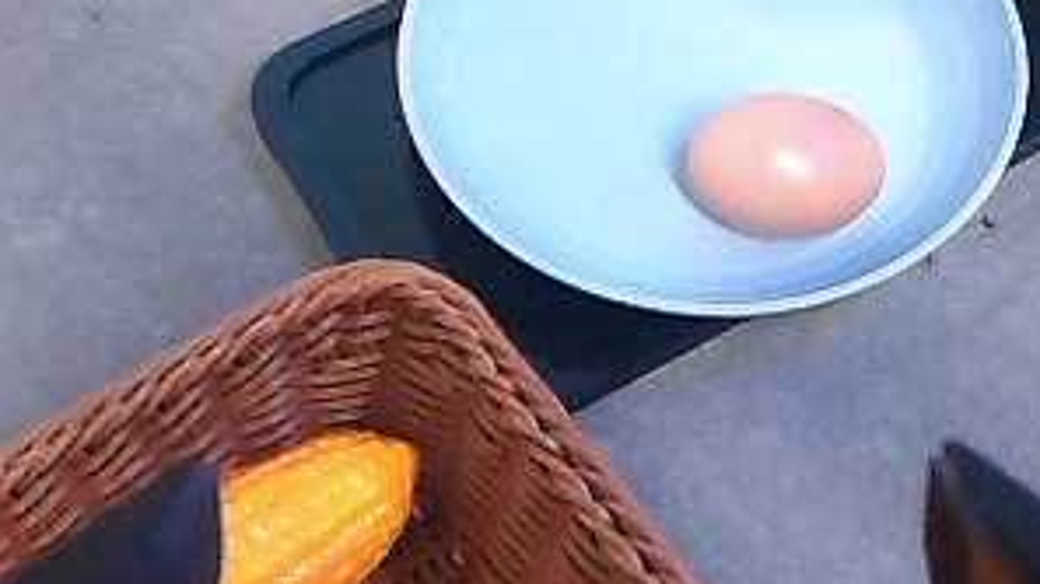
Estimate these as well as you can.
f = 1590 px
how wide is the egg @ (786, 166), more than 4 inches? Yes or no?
No

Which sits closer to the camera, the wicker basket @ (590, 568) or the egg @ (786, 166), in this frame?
wicker basket

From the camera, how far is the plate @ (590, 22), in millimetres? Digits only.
558

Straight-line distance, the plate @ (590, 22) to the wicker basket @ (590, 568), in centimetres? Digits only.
21.9

